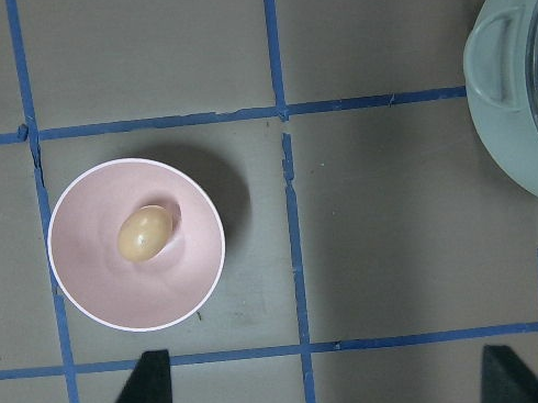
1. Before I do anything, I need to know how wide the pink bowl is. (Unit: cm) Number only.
14.7
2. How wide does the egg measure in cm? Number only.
5.8
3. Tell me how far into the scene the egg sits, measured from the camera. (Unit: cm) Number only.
45.9
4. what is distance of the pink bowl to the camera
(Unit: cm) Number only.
46.7
